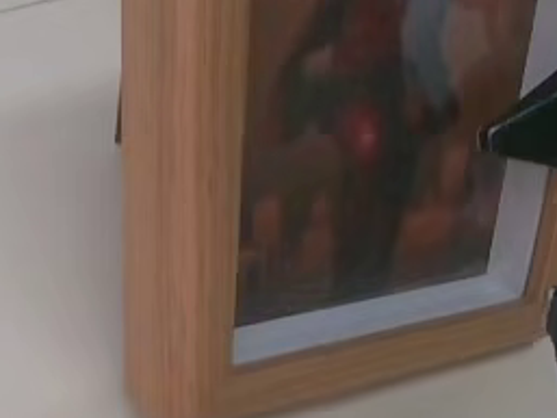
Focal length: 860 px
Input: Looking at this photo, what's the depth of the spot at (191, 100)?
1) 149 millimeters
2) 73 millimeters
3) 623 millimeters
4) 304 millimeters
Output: 1
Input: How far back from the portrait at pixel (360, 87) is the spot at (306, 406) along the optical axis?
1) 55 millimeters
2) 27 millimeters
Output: 2
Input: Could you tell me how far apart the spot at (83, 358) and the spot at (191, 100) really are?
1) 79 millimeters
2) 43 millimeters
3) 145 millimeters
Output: 1
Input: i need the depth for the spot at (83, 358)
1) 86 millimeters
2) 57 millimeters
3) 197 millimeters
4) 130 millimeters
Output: 3
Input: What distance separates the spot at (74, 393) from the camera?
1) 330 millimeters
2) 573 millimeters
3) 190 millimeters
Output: 3
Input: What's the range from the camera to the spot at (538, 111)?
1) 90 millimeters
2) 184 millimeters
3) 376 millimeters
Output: 2
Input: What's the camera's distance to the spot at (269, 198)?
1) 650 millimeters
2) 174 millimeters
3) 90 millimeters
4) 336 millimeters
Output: 2
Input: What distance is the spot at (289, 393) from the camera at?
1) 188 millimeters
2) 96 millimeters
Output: 1
